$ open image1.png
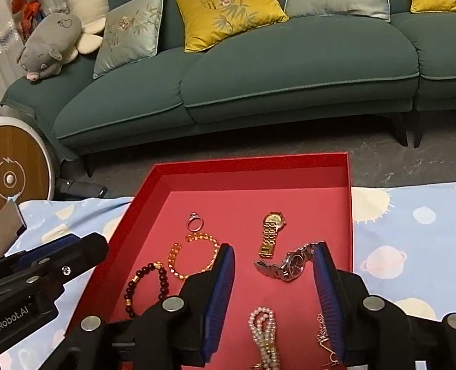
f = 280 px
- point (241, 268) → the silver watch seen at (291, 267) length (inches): 2.1
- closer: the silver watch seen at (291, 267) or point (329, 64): silver watch seen at (291, 267)
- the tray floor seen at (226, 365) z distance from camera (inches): 7.8
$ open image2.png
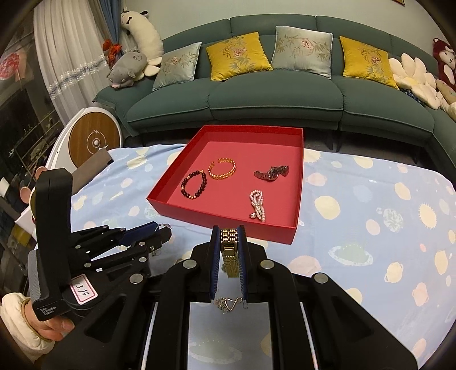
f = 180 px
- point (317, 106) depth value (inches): 26.9
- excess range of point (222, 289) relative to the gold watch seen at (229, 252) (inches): 3.2
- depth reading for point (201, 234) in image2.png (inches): 10.3
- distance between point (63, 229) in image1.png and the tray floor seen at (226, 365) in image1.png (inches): 13.0
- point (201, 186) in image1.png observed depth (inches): 14.1
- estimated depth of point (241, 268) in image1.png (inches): 10.5
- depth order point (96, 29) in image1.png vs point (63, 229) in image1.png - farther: point (96, 29) in image1.png
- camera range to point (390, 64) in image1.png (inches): 23.5
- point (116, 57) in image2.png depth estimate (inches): 43.4
